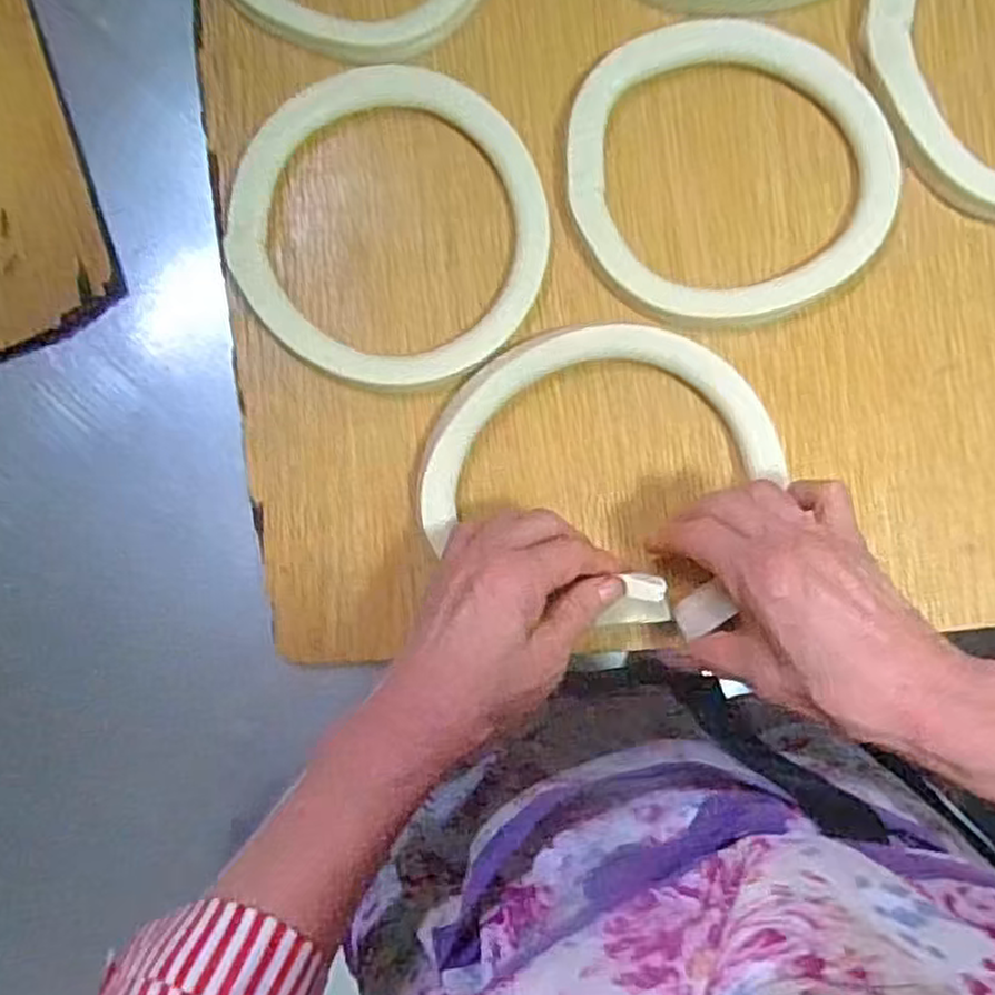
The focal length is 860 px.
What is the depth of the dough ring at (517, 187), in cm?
45.9
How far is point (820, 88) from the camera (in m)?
0.46
